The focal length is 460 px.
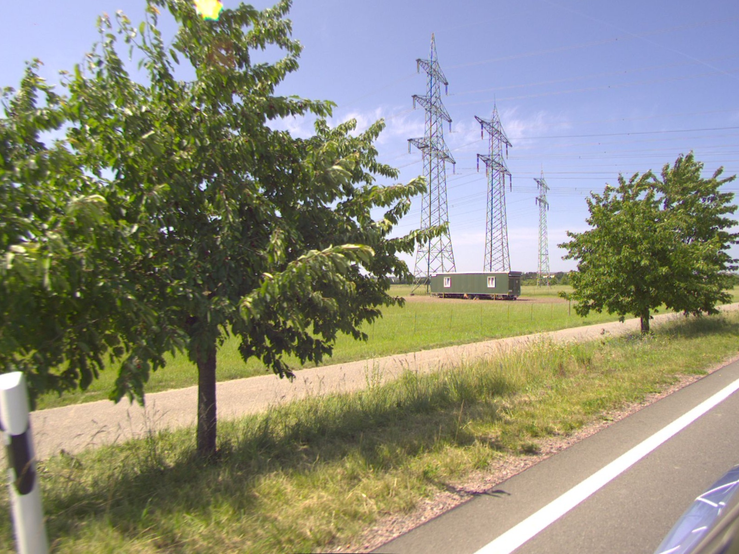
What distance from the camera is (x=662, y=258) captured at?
1470 cm

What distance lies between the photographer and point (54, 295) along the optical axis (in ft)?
11.5

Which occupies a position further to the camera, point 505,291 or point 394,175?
point 505,291

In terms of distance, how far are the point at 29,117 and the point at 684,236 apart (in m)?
16.8

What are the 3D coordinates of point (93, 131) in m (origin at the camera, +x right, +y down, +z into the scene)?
(-2.36, -1.20, 3.77)

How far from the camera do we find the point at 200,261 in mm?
4004

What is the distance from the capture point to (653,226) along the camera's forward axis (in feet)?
47.7

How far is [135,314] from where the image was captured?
323 centimetres

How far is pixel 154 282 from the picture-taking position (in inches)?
158

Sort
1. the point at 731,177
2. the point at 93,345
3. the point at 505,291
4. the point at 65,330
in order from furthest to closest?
the point at 505,291 > the point at 731,177 > the point at 93,345 > the point at 65,330

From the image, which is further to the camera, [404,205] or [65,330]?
[404,205]

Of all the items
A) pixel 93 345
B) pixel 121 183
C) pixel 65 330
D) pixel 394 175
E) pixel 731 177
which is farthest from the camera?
pixel 731 177

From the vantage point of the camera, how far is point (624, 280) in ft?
49.1

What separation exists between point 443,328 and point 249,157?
20087 mm

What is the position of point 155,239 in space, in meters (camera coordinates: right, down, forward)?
(-2.20, -0.37, 4.58)

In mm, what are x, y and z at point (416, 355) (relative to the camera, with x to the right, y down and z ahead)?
(1553, 2518, 15530)

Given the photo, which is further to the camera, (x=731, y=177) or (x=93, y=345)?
(x=731, y=177)

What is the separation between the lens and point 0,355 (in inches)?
138

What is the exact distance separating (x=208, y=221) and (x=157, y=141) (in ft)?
3.65

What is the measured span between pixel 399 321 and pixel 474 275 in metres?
35.4

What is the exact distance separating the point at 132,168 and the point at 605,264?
1415 cm

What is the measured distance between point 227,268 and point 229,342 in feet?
43.9

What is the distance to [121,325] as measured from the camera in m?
3.80
